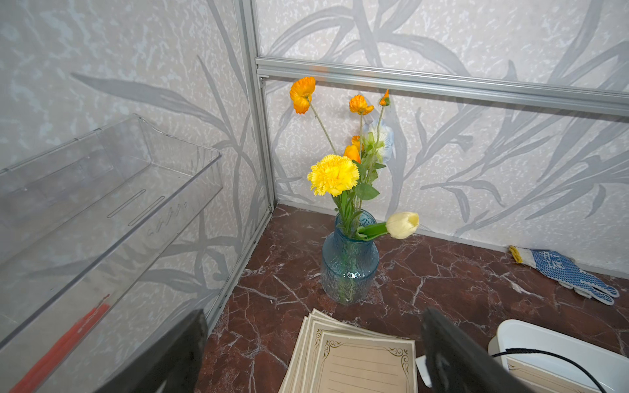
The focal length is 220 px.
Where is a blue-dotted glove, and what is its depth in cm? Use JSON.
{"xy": [555, 266], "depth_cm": 56.4}
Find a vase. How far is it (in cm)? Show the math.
Location: (350, 259)
Endpoints: (322, 251), (374, 275)
Apparent size = sqrt((374 - 322)^2 + (275 - 251)^2) = 57 px
Real size ≈ 11.3 cm
Distance from the camera = focal length * real size / apparent size = 220 * 11.3 / 57 = 43.6 cm
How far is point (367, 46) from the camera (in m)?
0.445
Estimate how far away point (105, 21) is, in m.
0.239
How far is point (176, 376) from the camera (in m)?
0.078
